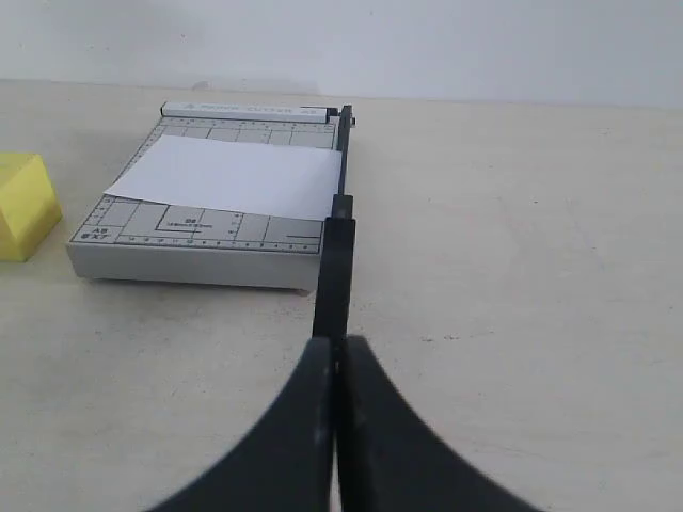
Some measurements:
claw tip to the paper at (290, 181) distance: 32 centimetres
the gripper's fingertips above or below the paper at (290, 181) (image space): below
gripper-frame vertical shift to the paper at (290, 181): down 4 centimetres
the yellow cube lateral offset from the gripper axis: left 23 centimetres
